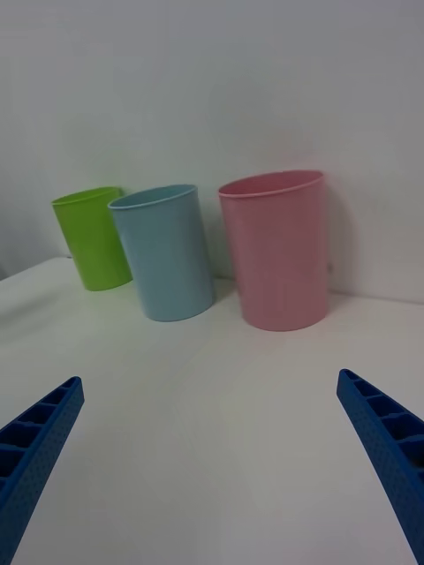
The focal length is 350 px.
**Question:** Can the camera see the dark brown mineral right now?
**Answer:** No.

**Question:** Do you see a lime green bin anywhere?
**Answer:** Yes.

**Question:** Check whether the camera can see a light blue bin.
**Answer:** Yes.

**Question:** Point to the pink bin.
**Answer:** (276,252)

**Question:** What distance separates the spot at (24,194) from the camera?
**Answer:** 43.5 inches.

